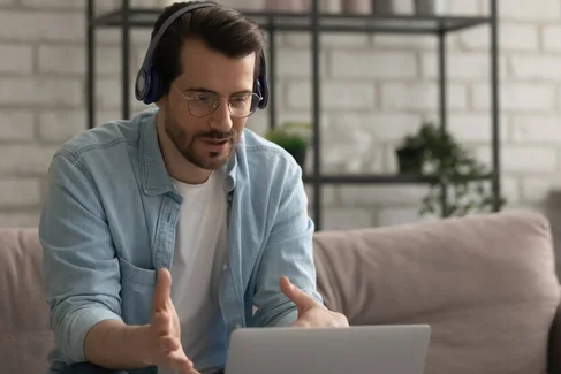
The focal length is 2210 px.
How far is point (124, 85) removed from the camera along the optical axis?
19.2 ft

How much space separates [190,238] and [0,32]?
8.41 feet

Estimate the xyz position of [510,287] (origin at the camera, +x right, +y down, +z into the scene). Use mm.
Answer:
(512, 223, 4919)

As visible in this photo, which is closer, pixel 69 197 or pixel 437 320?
pixel 69 197

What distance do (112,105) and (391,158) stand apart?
981 mm

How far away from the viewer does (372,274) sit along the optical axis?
16.0 feet

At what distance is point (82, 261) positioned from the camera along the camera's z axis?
359cm

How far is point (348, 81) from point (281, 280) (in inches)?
136

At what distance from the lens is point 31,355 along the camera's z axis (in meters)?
4.47

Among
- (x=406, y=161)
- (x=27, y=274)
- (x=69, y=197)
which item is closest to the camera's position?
(x=69, y=197)

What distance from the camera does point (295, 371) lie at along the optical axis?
3.07 m

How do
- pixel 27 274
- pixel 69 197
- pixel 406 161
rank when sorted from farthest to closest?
pixel 406 161, pixel 27 274, pixel 69 197

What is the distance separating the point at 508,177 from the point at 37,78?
166 cm

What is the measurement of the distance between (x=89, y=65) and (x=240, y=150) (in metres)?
2.33

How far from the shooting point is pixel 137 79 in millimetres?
3783

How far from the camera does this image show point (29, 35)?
6.34 meters

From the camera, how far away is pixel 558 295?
5000mm

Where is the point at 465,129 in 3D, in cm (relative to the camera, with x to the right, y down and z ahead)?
(59, -18, 708)

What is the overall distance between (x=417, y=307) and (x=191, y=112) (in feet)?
4.24

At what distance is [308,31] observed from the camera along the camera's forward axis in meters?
6.78

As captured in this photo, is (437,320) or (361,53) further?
(361,53)

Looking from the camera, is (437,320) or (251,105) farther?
(437,320)

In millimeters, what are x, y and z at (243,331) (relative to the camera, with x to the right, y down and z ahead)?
(-49, 191, 2913)
